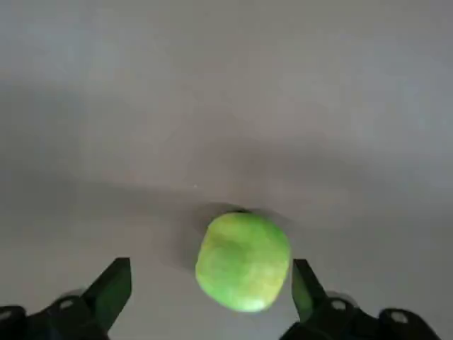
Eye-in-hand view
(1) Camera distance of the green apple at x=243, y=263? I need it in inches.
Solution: 8.0 in
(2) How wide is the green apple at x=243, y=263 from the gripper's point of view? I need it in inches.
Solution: 2.7 in
